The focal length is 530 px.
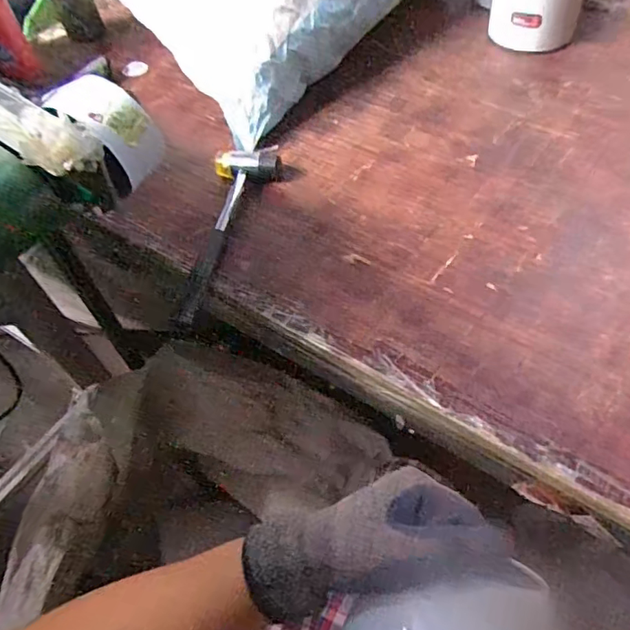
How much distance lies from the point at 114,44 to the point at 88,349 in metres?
0.61

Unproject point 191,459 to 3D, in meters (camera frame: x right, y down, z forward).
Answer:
(-0.212, 0.254, 0.942)

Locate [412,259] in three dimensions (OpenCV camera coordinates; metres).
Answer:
(0.113, -0.063, 0.601)

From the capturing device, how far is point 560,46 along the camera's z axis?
0.84m

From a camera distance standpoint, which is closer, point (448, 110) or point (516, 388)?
point (516, 388)

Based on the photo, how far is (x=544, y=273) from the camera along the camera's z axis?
0.56m

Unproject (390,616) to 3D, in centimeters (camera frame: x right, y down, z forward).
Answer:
(4.6, 18.1, 31.0)

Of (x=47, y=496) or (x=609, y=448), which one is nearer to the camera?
(x=609, y=448)

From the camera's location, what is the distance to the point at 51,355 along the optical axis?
113.8 centimetres

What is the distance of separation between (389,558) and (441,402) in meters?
0.21

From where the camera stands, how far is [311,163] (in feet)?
2.40

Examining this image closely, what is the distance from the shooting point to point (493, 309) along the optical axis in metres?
0.54

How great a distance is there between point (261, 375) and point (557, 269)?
1.657ft

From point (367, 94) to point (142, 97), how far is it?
0.35m

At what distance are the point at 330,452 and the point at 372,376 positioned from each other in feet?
1.29

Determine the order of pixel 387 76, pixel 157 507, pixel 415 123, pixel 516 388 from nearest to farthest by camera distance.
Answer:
pixel 516 388
pixel 415 123
pixel 387 76
pixel 157 507

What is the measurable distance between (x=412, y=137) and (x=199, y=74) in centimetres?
30.4

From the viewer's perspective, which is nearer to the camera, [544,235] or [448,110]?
[544,235]

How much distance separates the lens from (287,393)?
0.89 m

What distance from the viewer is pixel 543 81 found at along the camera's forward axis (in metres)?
0.79

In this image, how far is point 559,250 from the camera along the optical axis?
579mm

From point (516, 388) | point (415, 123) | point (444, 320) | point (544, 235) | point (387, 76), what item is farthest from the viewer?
point (387, 76)

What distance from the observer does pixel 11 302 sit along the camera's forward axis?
992mm
